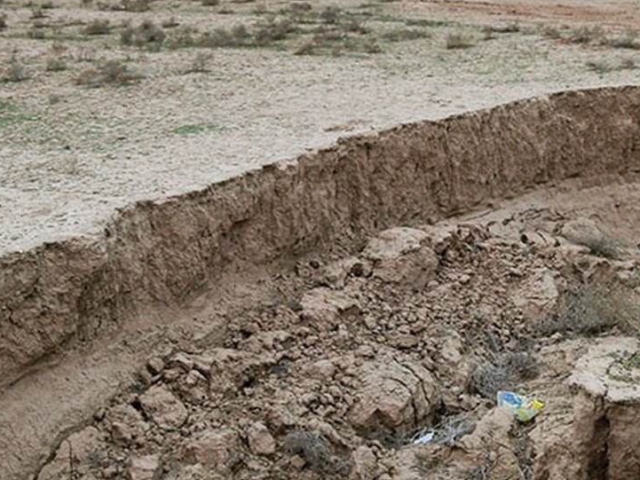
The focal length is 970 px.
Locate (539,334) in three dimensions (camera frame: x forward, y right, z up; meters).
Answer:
(8.05, 1.80, -0.78)

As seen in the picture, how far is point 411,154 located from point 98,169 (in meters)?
3.13

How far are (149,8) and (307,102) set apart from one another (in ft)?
46.7

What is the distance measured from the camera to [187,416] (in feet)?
21.1

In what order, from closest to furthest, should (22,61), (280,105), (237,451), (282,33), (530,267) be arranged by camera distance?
(237,451), (530,267), (280,105), (22,61), (282,33)

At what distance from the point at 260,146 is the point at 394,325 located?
2.13 meters

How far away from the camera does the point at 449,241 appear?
29.5ft

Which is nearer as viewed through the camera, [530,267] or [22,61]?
[530,267]

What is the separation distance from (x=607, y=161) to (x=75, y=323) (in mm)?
7360

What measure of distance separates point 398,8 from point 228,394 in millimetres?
19373

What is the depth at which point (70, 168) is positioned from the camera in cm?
801

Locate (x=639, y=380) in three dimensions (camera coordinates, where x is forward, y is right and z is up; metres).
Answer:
(5.18, 1.69, -0.74)

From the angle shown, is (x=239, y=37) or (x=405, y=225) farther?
(x=239, y=37)

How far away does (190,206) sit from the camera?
24.1 ft

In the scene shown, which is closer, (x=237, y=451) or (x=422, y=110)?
(x=237, y=451)

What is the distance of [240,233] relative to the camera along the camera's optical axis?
788cm

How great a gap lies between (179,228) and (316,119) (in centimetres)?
306

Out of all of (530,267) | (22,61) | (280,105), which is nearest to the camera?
(530,267)

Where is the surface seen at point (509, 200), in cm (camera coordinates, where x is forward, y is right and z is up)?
(1063, 205, 42)

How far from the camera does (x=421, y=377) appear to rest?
7.01 m

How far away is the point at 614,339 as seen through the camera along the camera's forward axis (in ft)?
23.8

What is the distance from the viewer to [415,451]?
246 inches

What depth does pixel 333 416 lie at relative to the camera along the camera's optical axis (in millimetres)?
6599
